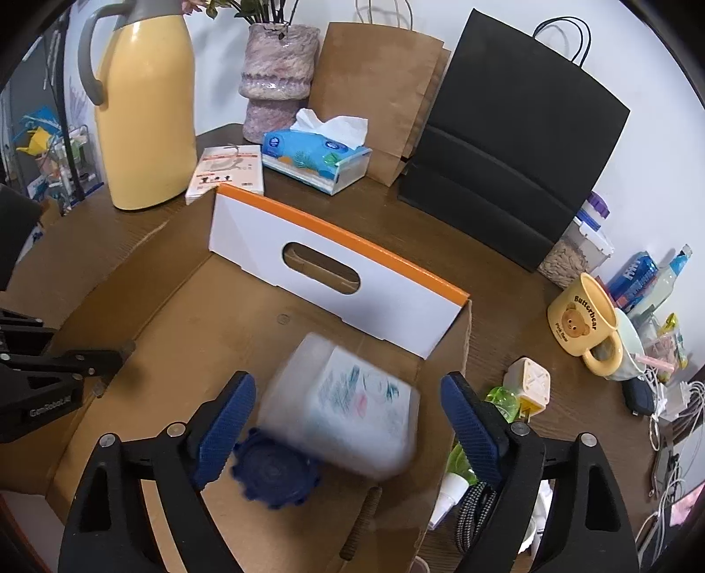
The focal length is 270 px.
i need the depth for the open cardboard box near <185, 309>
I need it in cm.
Roughly 19.8 centimeters

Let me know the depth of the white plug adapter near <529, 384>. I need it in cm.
Roughly 19.2 centimeters

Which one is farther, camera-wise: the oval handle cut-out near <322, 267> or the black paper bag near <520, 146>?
The black paper bag

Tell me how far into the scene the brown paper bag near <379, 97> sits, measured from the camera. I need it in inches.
Roughly 12.8 inches

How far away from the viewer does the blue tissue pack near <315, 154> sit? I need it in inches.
Roughly 12.5 inches

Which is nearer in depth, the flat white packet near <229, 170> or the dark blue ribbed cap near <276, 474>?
The dark blue ribbed cap

